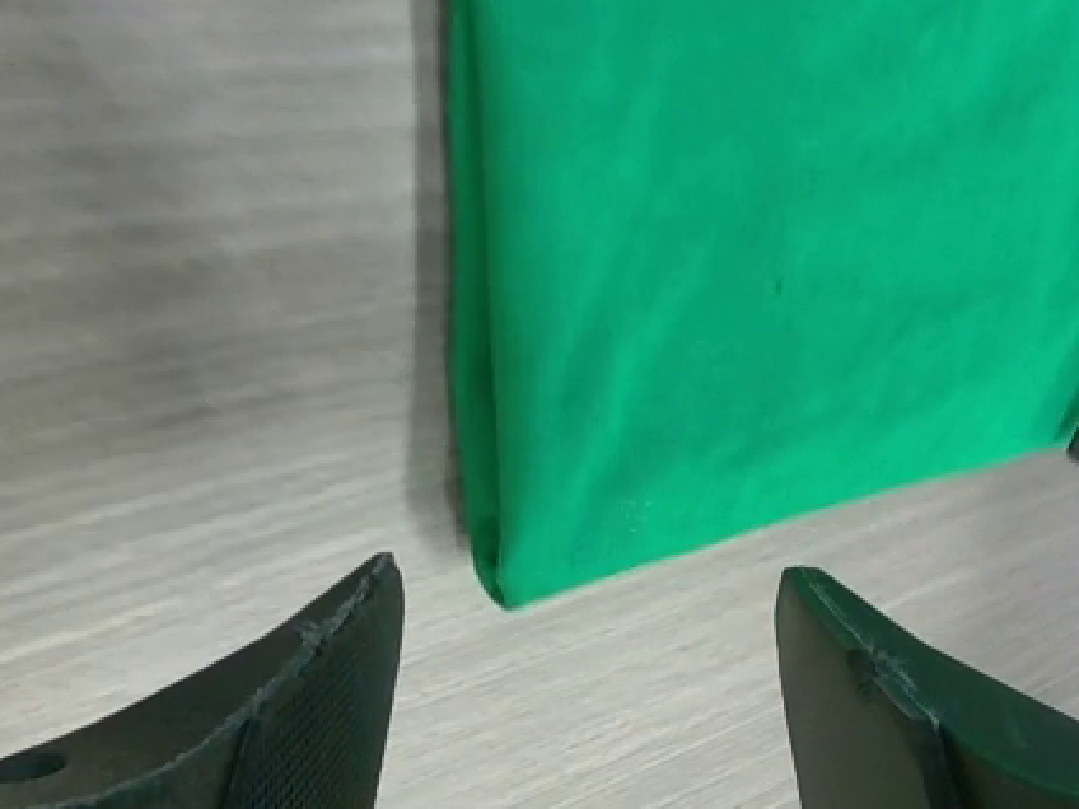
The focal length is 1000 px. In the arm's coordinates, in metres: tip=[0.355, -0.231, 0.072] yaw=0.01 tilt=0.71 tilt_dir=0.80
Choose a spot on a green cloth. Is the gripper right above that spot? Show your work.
Green cloth: at (823, 123)
Where the gripper would land: (463, 472)
Error right in the image ≈ 0.072 m
Error up in the image ≈ 0.060 m
Image right, in the arm's axes = (cos(yaw), sin(yaw)) = (cos(0.01), sin(0.01)) = (1.000, 0.010)
Image up, in the arm's axes = (-sin(yaw), cos(yaw)) = (-0.010, 1.000)
Move = error right × image right + error up × image up = 0.072 × (1.000, 0.010) + 0.060 × (-0.010, 1.000) = (0.071, 0.061) m
Goal = tip + move = (0.355, -0.231) + (0.071, 0.061) = (0.426, -0.170) m
Distance to move = √(0.071² + 0.061²) = 0.094 m
Lined up (within 0.02 m)? 0.094 ≥ 0.02, so no
